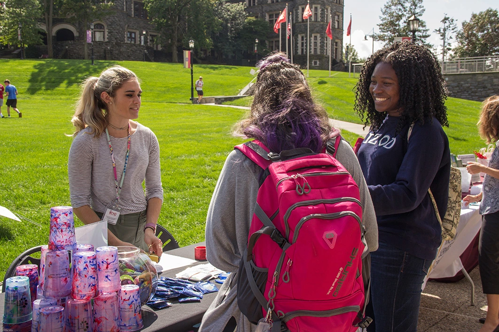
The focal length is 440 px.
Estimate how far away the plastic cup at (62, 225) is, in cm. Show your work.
Opposite edges: (61, 206), (61, 250)
Physical size ≈ 19.1 cm
Apparent size = 250 - 206 = 44 px
Distance from the camera = focal length * physical size / apparent size = 440 * 19.1 / 44 = 191.0 cm
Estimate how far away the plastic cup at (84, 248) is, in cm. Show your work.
Opposite edges: (76, 248), (94, 247)
Physical size ≈ 7.6 cm
Apparent size = sqrt((94 - 76)^2 + (248 - 247)^2) = 18 px
Distance from the camera = focal length * physical size / apparent size = 440 * 7.6 / 18 = 185.8 cm
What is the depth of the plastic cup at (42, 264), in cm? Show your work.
Opposite edges: (45, 245), (39, 288)
Physical size ≈ 18.9 cm
Apparent size = sqrt((45 - 39)^2 + (288 - 245)^2) = 43 px
Distance from the camera = focal length * physical size / apparent size = 440 * 18.9 / 43 = 193.4 cm
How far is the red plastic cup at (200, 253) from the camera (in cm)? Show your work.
Opposite edges: (200, 245), (200, 260)
Physical size ≈ 10.7 cm
Apparent size = 260 - 245 = 15 px
Distance from the camera = focal length * physical size / apparent size = 440 * 10.7 / 15 = 313.9 cm
